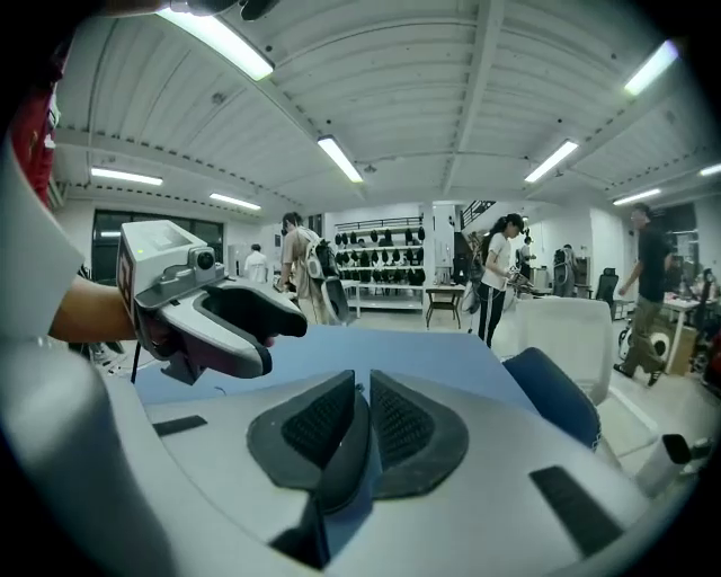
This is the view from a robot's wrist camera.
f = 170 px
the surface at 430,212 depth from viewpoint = 3593 mm
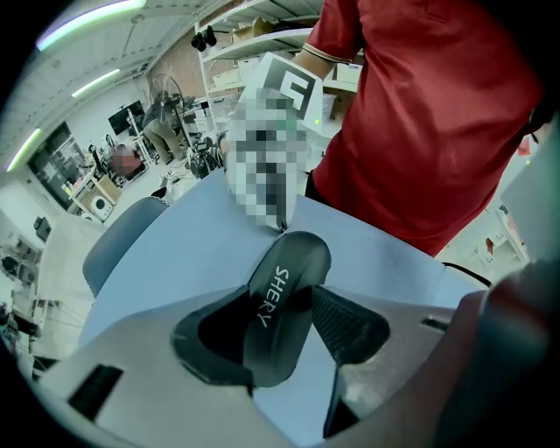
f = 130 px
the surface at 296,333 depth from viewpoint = 96 mm
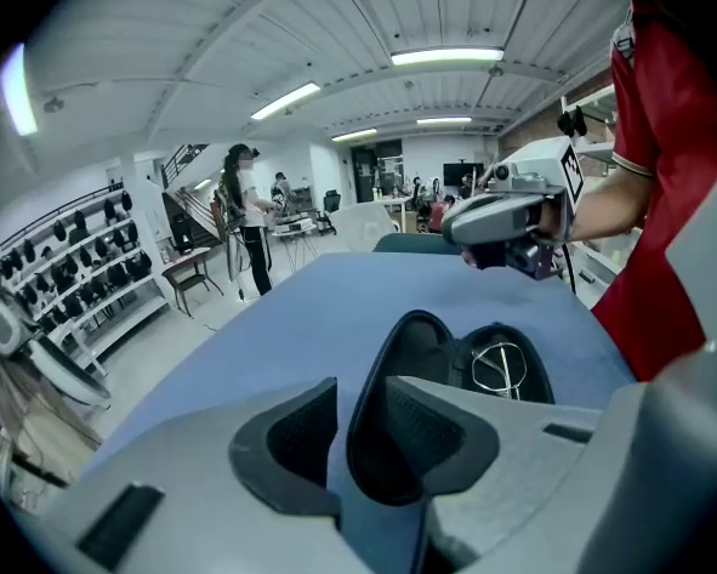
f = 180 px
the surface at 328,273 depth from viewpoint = 447 mm
